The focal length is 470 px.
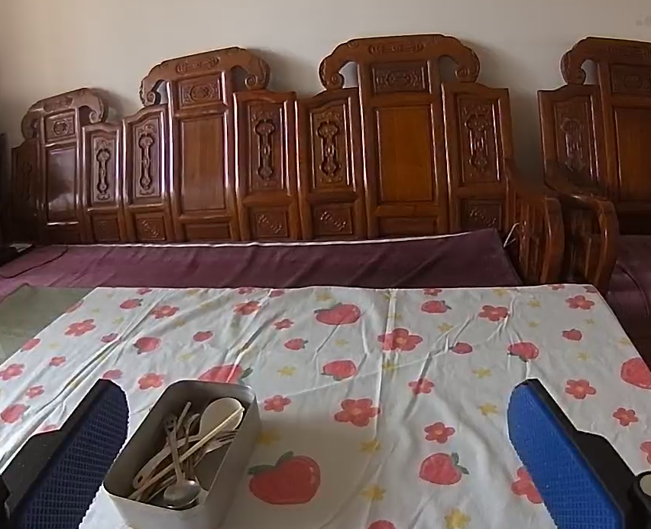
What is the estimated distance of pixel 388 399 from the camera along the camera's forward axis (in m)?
0.593

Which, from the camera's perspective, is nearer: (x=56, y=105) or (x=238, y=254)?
(x=238, y=254)

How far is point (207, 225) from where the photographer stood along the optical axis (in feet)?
5.327

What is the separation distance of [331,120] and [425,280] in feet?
2.109

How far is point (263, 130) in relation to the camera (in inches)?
60.25

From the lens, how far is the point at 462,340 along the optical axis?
0.700m

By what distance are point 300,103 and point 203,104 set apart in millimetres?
355

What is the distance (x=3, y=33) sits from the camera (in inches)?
64.83

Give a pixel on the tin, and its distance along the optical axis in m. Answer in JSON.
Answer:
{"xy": [176, 508], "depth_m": 0.412}

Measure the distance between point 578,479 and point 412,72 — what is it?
1.480m

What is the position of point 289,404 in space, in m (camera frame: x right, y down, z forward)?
(-0.046, 0.184, 0.599)

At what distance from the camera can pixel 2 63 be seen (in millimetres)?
1703

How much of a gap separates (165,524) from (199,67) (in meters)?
1.506

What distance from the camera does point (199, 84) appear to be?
5.056ft

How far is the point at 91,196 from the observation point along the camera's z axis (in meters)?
1.726

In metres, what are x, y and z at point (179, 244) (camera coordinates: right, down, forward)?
(-0.514, -0.070, 1.602)

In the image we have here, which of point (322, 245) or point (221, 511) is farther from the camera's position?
point (322, 245)

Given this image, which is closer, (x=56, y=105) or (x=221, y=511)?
(x=221, y=511)
